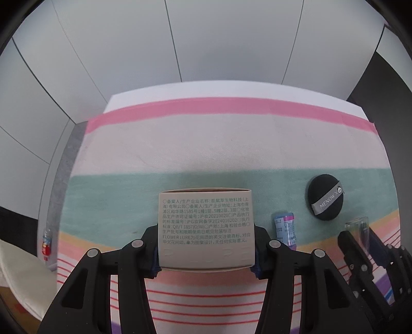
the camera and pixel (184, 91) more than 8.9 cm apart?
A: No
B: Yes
B
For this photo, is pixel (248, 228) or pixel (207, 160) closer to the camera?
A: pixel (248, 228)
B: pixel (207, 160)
A
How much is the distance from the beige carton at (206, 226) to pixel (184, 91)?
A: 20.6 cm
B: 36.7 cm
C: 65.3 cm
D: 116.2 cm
A
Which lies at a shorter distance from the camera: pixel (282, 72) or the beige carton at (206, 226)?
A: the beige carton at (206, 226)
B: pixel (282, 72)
A
